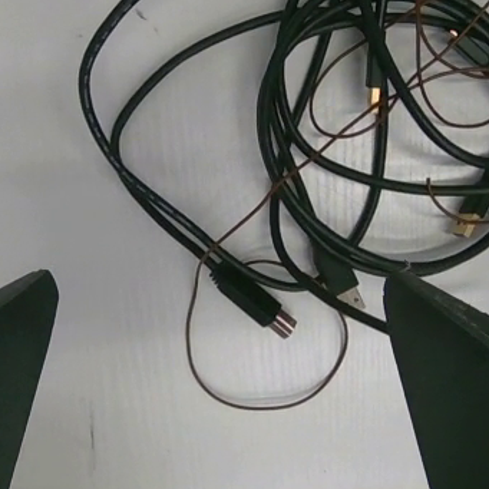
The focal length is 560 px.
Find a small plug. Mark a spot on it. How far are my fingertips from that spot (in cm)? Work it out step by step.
Where the fingertips would meet: at (204, 288), depth ≈ 14.9 cm
Small plug: at (241, 291), depth ≈ 29.6 cm
Ahead = object depth - fingertip depth = 29.6 - 14.9 = 14.7 cm
Right of the fingertips ≈ 1.8 cm
Down from the fingertips ≈ 1.8 cm
Distance = √(ahead² + right² + down²) = √(14.7² + 1.8² + 1.8²) = 14.9 cm
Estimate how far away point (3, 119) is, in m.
0.30
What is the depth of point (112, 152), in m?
0.29
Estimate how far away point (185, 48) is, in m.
0.29
